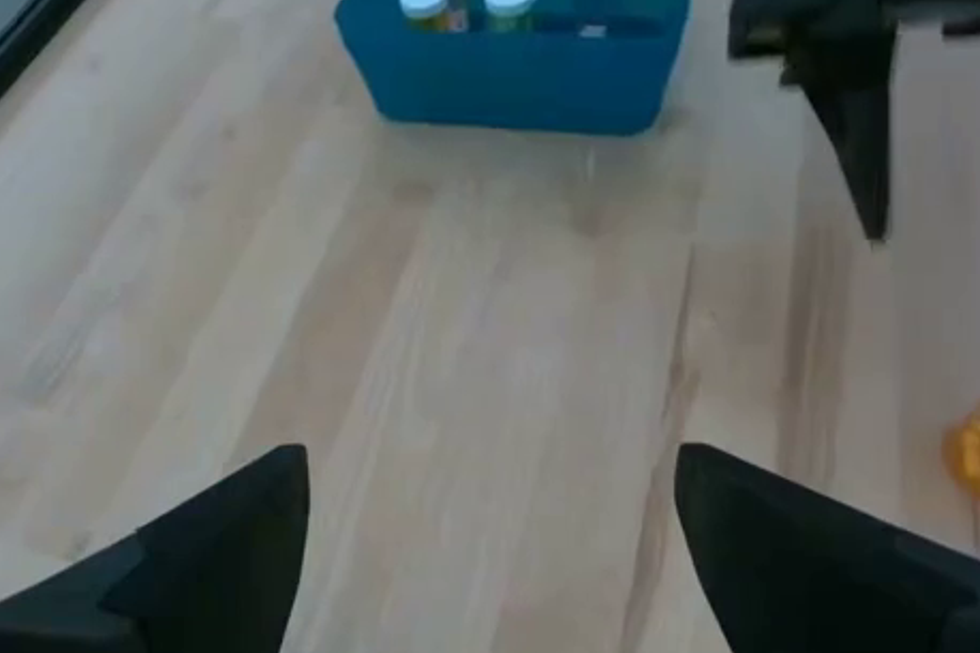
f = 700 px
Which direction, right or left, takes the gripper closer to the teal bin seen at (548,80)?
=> right
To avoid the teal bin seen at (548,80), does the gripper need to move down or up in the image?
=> down
